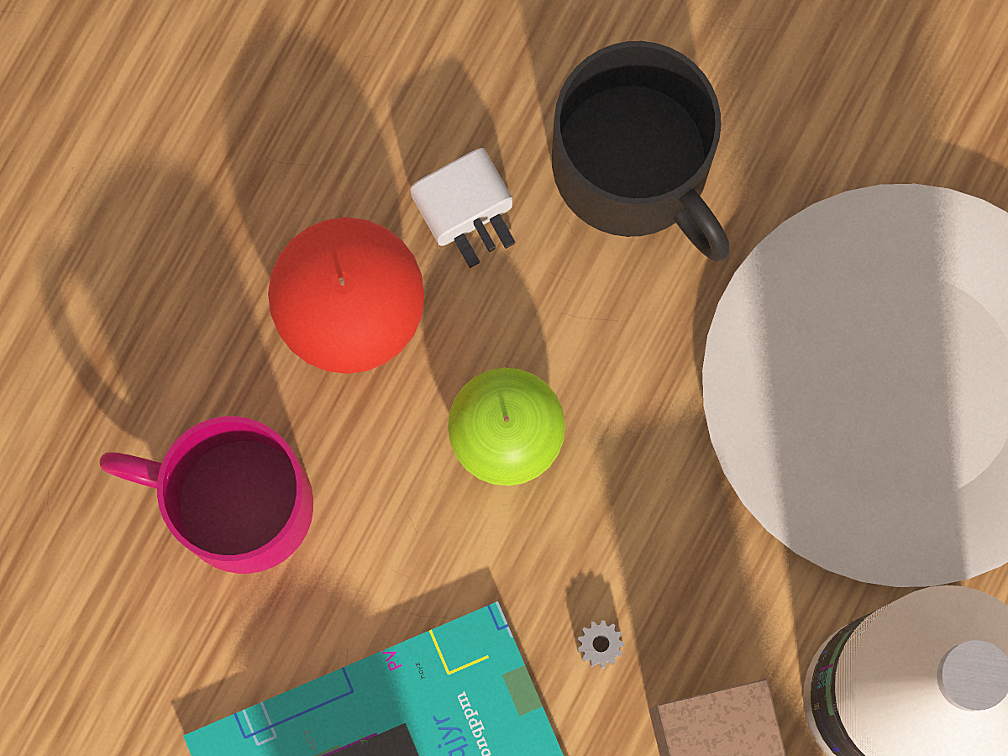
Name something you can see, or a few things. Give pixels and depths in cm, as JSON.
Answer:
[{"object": "charger", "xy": [464, 202], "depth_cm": 158.2}, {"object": "bottle", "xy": [915, 679], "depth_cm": 130.6}]

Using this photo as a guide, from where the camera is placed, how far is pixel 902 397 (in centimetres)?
159.6

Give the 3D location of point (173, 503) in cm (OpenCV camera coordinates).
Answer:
(-17.3, 6.6, 155.5)

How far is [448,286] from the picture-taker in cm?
160.9

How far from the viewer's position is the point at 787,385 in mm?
1597

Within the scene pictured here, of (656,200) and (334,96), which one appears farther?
(334,96)

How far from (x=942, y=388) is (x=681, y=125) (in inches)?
7.90

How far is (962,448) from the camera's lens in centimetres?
159.2

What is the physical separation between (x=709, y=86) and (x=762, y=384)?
0.17m

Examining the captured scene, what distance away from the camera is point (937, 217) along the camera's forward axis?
1600mm

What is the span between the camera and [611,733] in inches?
62.03

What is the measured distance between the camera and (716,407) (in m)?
1.58

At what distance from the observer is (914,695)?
1308 mm

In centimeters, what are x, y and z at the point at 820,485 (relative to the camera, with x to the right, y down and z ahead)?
(16.9, 5.7, 158.7)

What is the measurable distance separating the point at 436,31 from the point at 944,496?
37.5cm
